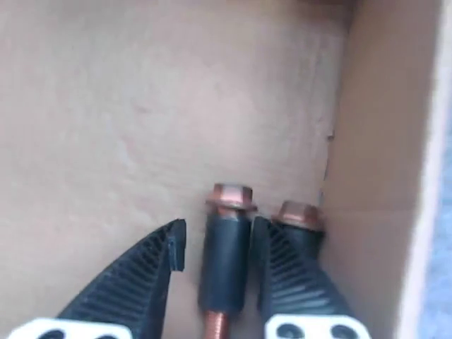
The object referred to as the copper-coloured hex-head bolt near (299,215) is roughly 17 mm long.
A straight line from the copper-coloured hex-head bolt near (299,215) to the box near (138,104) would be 89 mm long.
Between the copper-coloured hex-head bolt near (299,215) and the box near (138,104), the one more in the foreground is the copper-coloured hex-head bolt.
